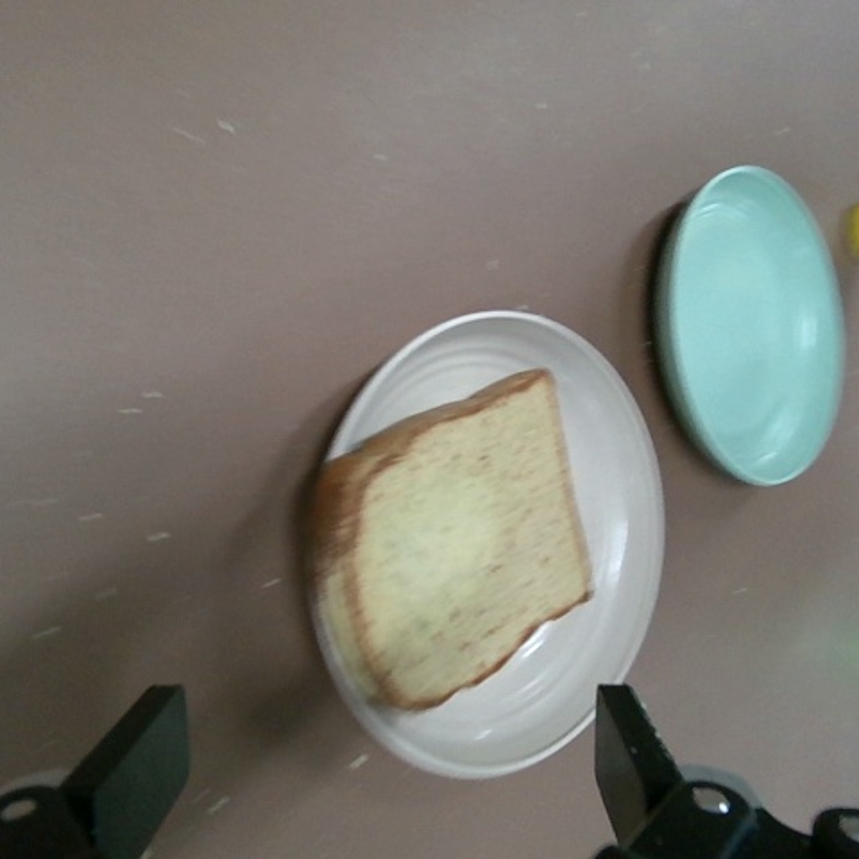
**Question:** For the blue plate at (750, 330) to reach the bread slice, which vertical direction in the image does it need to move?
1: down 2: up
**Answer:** 1

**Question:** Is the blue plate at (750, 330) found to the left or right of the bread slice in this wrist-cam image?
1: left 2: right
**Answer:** 2

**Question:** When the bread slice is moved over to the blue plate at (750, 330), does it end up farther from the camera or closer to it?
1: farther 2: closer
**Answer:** 1

